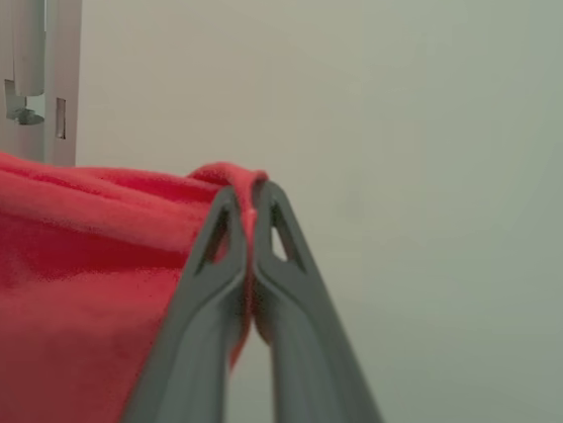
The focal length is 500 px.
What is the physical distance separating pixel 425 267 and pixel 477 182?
84 millimetres

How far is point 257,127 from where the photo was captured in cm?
38.9

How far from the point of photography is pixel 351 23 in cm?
35.3

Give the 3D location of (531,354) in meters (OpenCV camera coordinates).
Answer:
(0.217, 0.123, 0.469)

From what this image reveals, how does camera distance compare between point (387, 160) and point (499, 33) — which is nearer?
point (499, 33)

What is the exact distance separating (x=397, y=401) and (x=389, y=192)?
21.5 cm

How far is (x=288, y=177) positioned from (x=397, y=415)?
264mm

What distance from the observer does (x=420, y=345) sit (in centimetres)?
47.1

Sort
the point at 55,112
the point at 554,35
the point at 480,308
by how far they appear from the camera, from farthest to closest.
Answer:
the point at 480,308
the point at 55,112
the point at 554,35

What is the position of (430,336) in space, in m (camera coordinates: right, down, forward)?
(0.130, 0.108, 0.466)

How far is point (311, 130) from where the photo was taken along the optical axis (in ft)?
1.275

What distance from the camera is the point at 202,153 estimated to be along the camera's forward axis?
15.81 inches

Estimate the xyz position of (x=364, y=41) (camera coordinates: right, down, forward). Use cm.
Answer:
(6.1, -12.3, 35.8)

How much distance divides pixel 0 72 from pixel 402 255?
37.1 cm

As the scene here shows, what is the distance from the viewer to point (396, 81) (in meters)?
0.370

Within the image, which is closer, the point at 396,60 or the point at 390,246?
the point at 396,60

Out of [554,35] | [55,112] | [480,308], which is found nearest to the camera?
[554,35]

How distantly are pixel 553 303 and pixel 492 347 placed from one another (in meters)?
0.064

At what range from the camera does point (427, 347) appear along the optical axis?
0.471 metres

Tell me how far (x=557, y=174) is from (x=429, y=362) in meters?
0.199

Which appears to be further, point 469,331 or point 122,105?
point 469,331

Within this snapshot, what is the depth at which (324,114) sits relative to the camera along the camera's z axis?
38.3cm

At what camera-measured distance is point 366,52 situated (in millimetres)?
361
